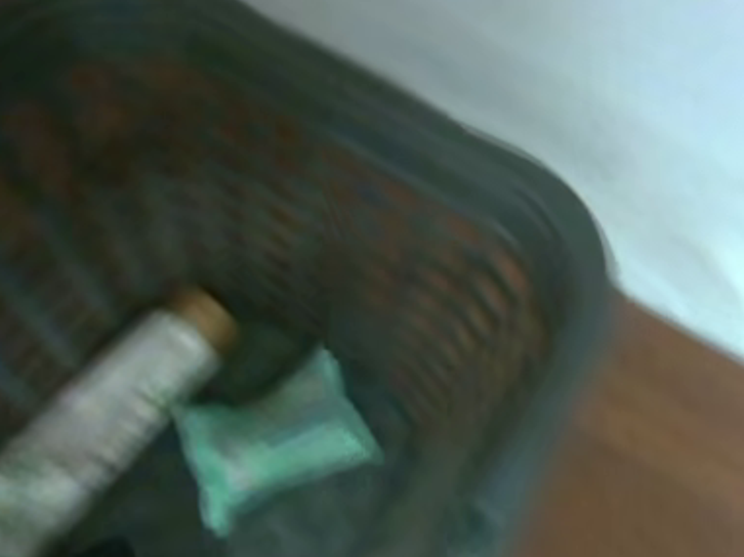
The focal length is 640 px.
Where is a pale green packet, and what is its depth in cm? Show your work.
Pixel: (266, 446)
Edges: (195, 476), (348, 402)
Span in the image = sqrt((348 - 195)^2 + (476 - 402)^2) = 170 px
Real span: about 11.8 cm
Distance from the camera = focal length * real span / span in the image = 640 * 11.8 / 170 = 44.4 cm
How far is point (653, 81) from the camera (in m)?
0.445
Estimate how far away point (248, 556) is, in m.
0.424
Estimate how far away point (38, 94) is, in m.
0.292
